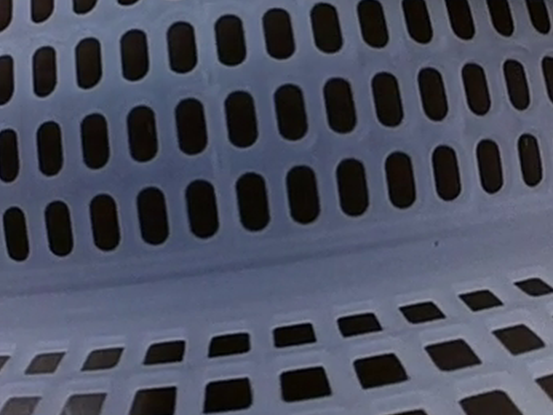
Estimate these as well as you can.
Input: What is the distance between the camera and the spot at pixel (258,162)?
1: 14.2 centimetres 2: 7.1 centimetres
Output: 1
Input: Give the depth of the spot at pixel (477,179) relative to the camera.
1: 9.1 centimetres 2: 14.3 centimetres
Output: 2
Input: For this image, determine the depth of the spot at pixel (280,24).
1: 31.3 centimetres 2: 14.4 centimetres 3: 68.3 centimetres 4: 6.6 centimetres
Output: 2
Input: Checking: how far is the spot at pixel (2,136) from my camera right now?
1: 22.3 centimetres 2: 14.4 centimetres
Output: 2
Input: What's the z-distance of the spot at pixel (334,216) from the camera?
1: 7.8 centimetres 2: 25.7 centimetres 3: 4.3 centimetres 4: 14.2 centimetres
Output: 4
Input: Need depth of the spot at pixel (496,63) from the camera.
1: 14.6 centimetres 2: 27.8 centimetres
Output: 1
